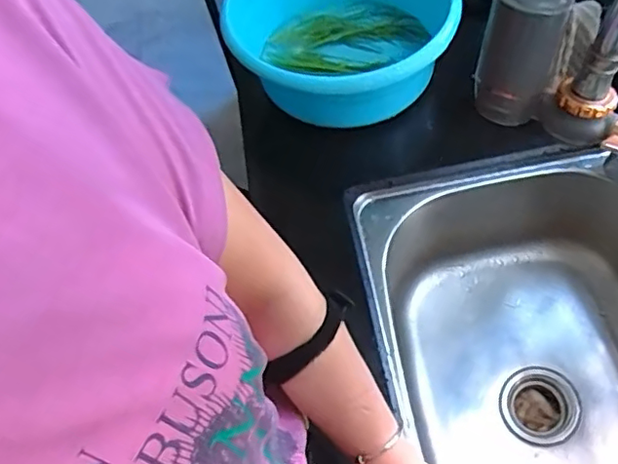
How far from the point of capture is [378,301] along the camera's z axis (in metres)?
0.702

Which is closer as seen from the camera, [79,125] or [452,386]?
[79,125]

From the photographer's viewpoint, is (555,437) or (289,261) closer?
(289,261)

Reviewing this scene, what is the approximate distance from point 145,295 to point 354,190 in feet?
1.801

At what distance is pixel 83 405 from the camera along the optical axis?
22.3 centimetres

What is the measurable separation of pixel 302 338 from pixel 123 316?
203mm

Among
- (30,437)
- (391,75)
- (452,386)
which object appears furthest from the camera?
(452,386)

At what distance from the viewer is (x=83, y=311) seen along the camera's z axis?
228 mm

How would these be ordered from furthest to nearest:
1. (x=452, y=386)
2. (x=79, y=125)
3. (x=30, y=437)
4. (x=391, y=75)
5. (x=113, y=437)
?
(x=452, y=386) > (x=391, y=75) > (x=79, y=125) > (x=113, y=437) > (x=30, y=437)

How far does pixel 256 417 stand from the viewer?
0.981ft

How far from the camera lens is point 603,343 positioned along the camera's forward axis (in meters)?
0.819

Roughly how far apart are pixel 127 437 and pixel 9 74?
143 mm

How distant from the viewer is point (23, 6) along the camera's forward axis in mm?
247

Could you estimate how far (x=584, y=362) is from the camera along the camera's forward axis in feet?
2.637

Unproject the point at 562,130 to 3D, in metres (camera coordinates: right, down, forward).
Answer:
(0.211, -0.085, 0.471)

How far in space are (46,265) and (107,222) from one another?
0.110 feet

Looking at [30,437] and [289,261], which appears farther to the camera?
[289,261]

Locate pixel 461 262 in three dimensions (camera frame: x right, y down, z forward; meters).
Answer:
(0.238, 0.048, 0.886)

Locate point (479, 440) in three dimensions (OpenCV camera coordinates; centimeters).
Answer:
(23.5, 28.9, 76.7)

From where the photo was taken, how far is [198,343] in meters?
0.266

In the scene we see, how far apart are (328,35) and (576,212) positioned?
464mm

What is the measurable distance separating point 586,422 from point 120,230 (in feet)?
2.395

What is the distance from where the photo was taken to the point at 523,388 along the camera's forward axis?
818 mm
